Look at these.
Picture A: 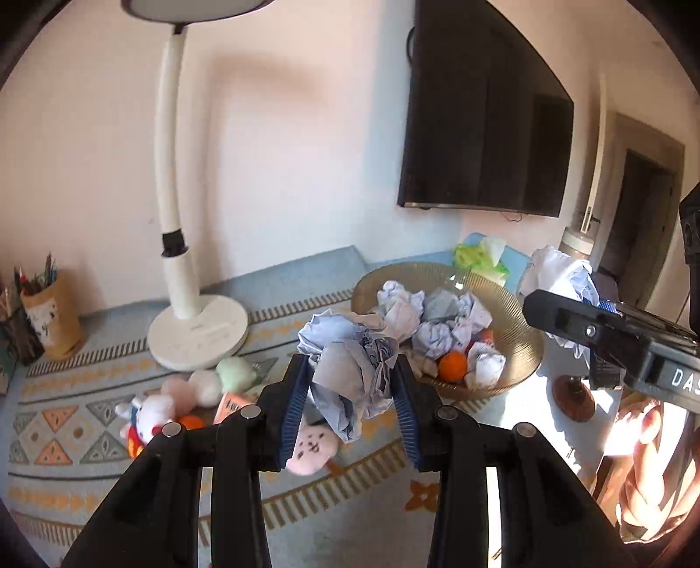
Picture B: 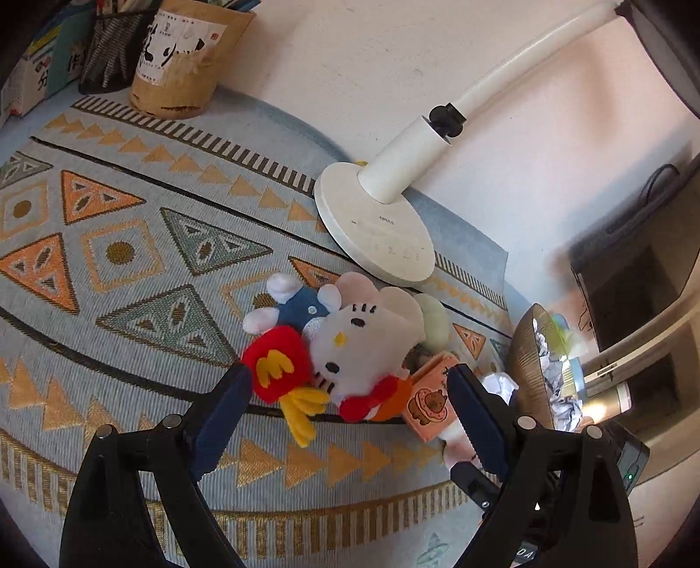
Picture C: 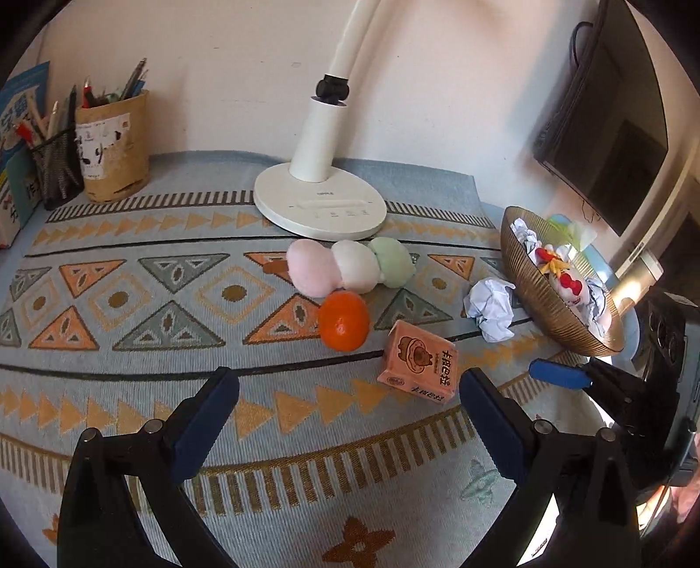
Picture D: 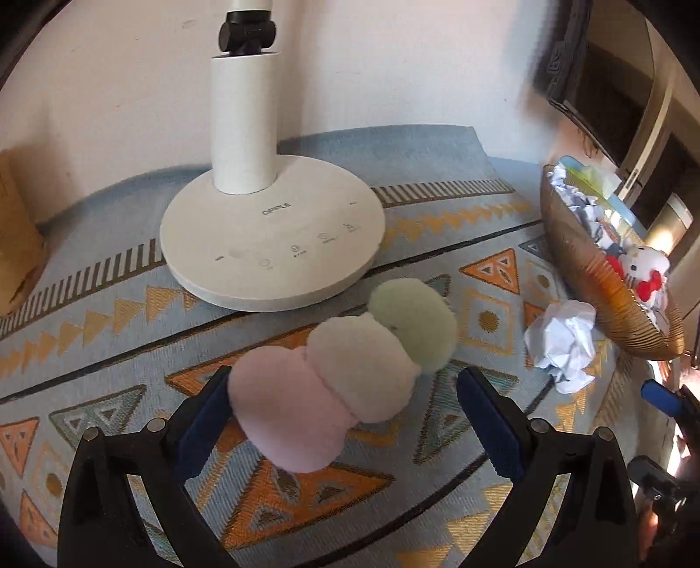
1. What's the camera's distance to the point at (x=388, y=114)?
26.5 centimeters
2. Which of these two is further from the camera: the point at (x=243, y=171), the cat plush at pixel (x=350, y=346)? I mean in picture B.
the point at (x=243, y=171)
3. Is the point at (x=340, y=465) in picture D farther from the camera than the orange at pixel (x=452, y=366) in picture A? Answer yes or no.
no
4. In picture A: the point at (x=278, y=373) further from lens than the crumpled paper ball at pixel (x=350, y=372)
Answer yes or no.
yes
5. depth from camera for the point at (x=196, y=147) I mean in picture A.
31.3 centimeters
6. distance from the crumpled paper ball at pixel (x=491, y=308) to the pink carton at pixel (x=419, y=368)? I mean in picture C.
10.0 centimeters
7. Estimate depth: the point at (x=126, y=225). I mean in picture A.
30.0 centimeters
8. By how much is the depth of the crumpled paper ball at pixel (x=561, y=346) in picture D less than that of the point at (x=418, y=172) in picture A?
29.7 centimeters
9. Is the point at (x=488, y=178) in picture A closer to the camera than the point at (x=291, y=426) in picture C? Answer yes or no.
no
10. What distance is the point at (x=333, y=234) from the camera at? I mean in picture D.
16.2 centimeters
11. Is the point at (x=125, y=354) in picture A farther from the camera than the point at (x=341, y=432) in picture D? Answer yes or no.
yes
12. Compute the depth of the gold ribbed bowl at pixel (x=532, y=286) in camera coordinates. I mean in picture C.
24.0 centimeters
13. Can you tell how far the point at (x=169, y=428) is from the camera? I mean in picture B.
6.1 centimeters
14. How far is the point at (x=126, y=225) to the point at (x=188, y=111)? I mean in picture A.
19.4 centimeters
